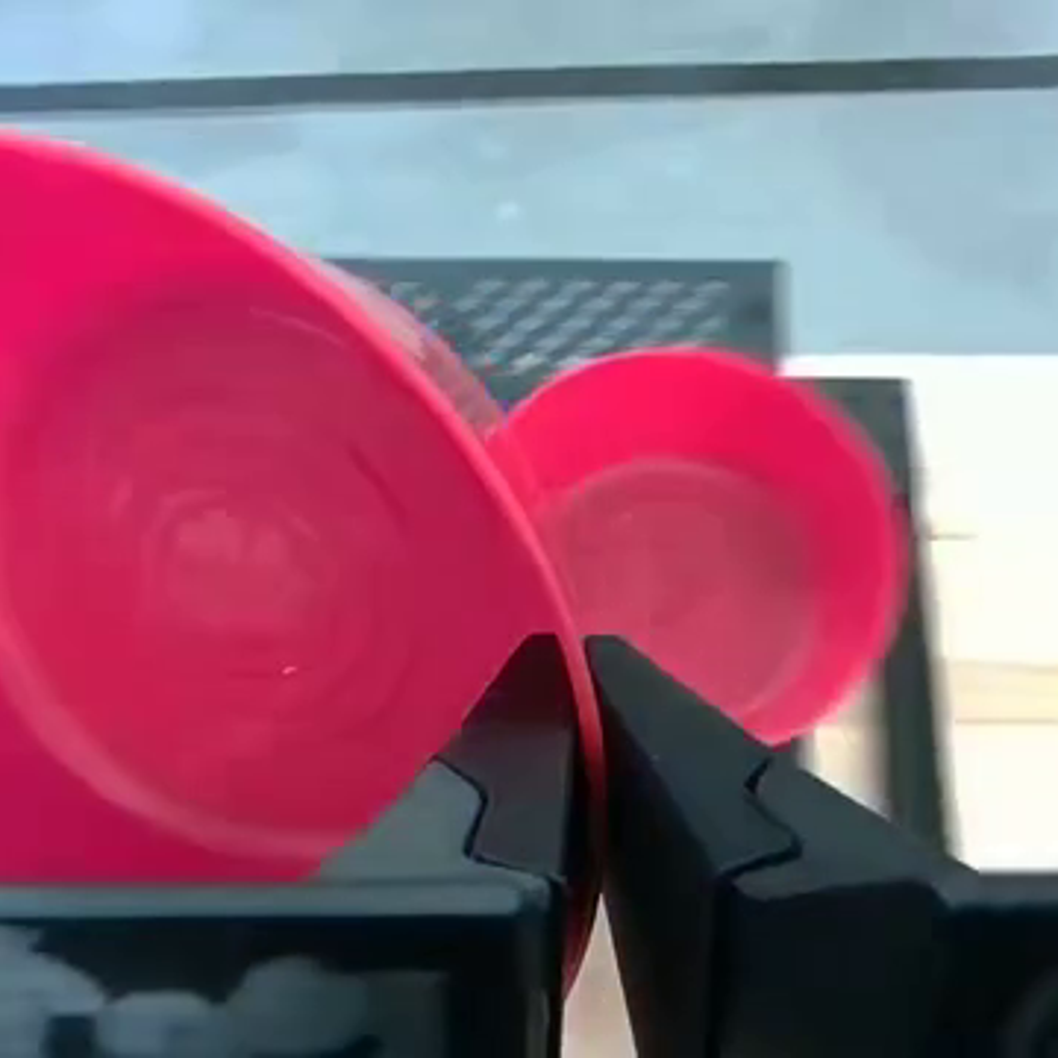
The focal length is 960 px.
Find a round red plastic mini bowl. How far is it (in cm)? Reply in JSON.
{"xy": [715, 495], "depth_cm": 29.7}
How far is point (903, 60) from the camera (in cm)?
163.5
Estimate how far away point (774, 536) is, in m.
0.29
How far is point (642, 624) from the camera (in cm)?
28.5
